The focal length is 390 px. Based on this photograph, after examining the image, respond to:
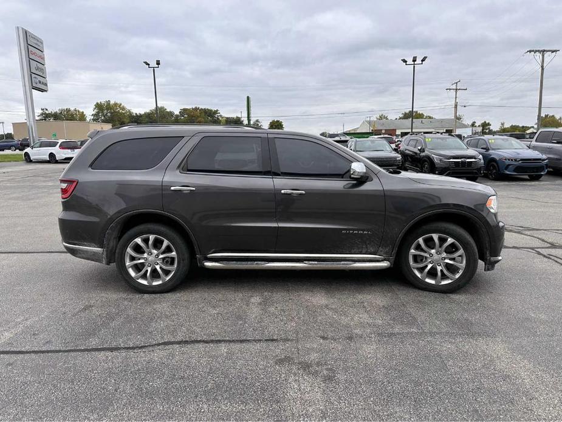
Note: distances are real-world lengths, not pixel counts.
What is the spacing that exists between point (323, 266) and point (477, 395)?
1924mm

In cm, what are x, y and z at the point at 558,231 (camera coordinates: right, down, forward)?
(490, 37, 684)

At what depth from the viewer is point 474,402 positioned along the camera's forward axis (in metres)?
2.44

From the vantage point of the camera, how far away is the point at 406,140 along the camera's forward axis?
17.2 meters

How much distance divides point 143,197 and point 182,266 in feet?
2.76

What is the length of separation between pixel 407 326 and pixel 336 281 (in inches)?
48.3

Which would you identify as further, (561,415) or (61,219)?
(61,219)

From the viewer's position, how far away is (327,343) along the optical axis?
10.3ft

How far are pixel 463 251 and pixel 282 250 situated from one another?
76.0 inches

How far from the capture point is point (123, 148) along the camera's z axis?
4.29 metres

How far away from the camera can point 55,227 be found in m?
7.50

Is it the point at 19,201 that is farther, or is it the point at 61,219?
the point at 19,201

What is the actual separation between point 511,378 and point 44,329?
377cm

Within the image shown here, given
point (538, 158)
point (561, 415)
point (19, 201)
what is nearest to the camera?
point (561, 415)

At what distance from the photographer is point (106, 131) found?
14.5 ft

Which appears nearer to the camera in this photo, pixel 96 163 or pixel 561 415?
pixel 561 415

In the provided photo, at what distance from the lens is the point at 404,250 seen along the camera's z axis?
4230 mm

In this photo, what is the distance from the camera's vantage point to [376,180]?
13.6 ft

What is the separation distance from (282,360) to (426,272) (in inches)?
81.6

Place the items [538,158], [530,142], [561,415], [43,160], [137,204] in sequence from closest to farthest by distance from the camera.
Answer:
[561,415], [137,204], [538,158], [530,142], [43,160]

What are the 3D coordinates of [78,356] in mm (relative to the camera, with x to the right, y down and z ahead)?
(-1565, 1121, 2988)

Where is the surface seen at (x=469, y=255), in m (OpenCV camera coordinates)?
(2.00, 0.47, 4.11)

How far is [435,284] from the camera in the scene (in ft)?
13.8
